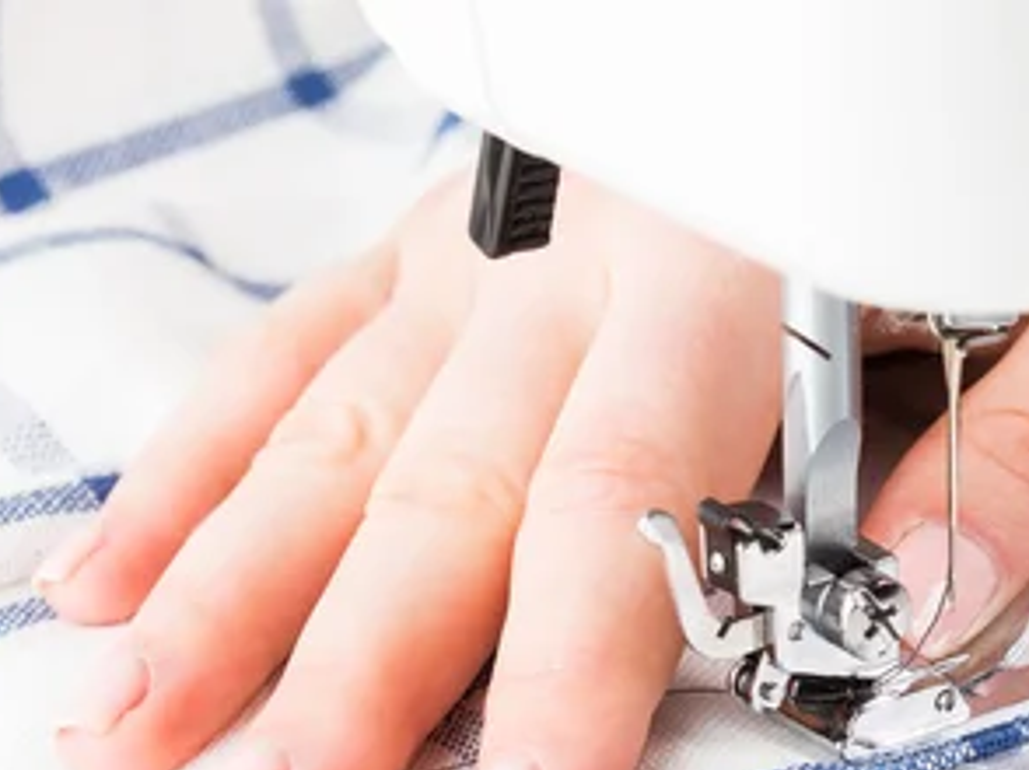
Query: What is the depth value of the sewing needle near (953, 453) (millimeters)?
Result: The depth is 577 mm.
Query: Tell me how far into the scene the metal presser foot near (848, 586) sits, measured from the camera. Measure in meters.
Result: 0.579 m or so.
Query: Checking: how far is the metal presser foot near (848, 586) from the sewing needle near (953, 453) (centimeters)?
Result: My estimate is 2.0 cm.
